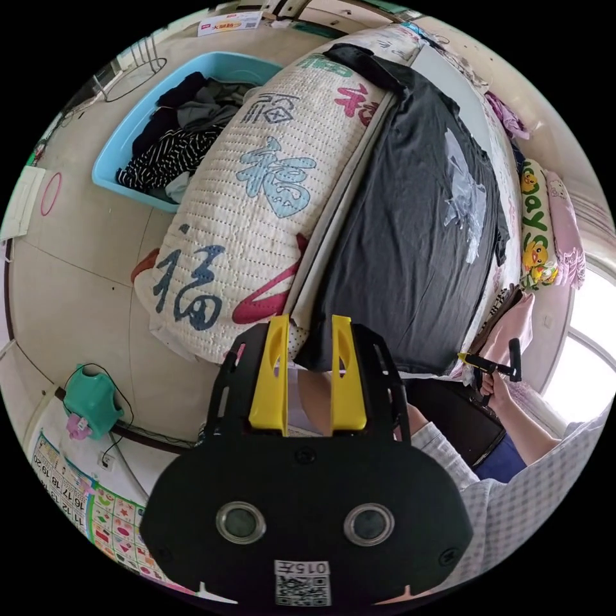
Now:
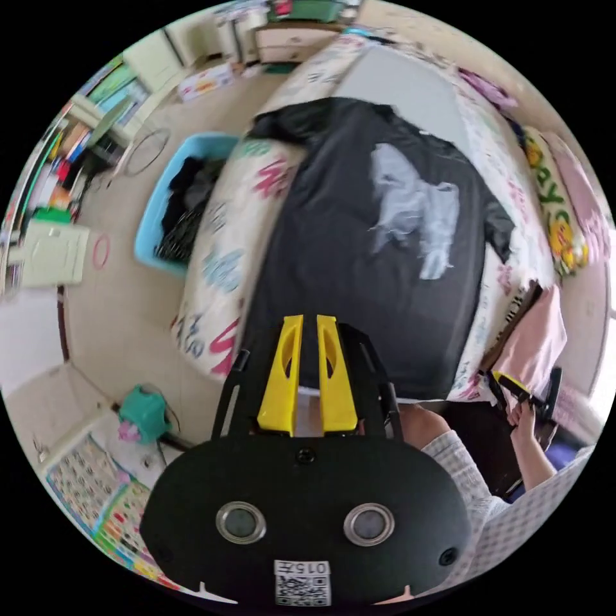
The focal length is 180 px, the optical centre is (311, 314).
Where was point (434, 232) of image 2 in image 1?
[474, 222]
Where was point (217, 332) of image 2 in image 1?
[252, 284]
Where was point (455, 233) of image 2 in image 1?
[483, 229]
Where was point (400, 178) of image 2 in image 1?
[460, 165]
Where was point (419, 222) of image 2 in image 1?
[468, 210]
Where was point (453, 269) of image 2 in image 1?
[478, 259]
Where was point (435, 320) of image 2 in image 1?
[463, 301]
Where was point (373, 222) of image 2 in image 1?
[448, 195]
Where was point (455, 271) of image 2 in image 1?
[479, 261]
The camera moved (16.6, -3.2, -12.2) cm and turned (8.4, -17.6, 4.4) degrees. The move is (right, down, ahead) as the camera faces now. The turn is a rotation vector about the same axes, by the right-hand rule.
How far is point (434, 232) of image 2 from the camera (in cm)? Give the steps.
In image 1: (474, 222)
Lens distortion: too large to triangulate
Estimated depth ≈ 29.8 cm
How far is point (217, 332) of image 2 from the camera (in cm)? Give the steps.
In image 1: (252, 284)
Lens distortion: too large to triangulate
Estimated depth ≈ 30.0 cm
